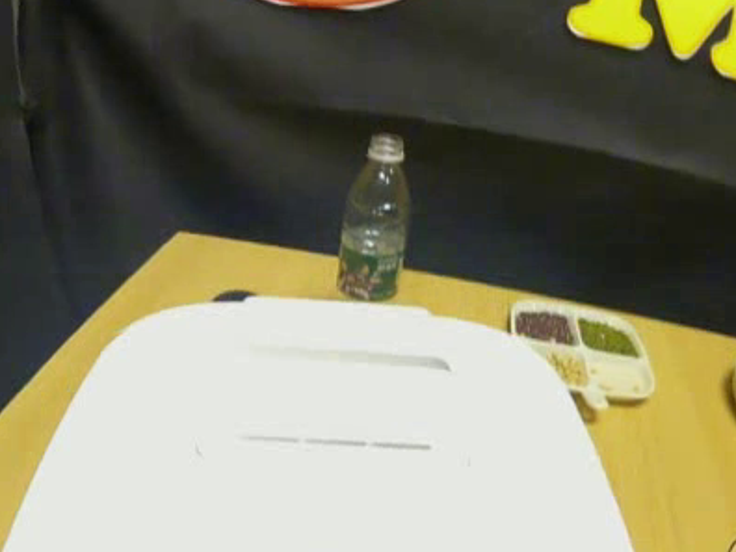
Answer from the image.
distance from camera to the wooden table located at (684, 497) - 40 cm
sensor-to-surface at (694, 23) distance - 59 cm
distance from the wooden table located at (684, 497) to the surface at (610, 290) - 43 cm
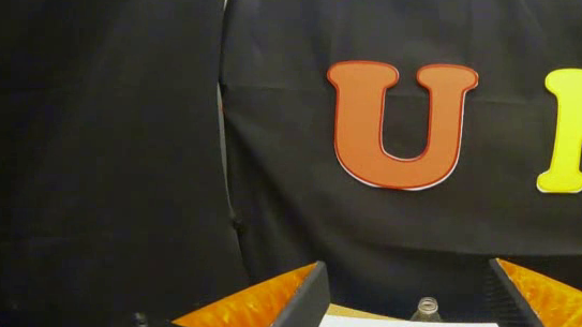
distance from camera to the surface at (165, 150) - 73 cm
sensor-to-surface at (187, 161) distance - 77 cm
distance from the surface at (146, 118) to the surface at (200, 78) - 17 cm
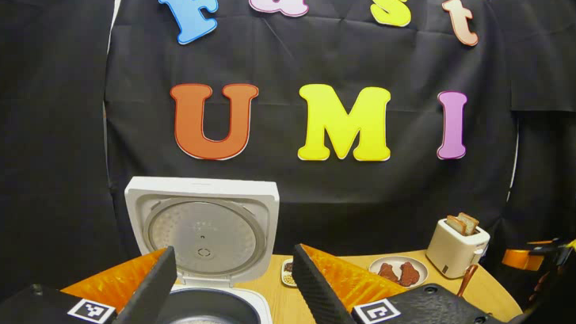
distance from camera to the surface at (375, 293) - 9 cm
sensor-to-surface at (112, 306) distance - 7 cm
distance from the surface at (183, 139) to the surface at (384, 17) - 90 cm
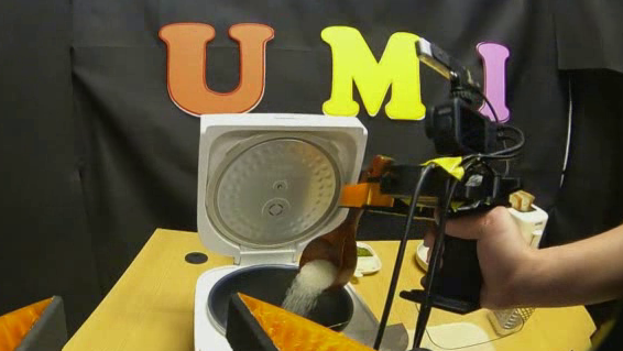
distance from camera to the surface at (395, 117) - 101 cm
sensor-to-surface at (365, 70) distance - 96 cm
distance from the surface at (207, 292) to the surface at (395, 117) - 78 cm
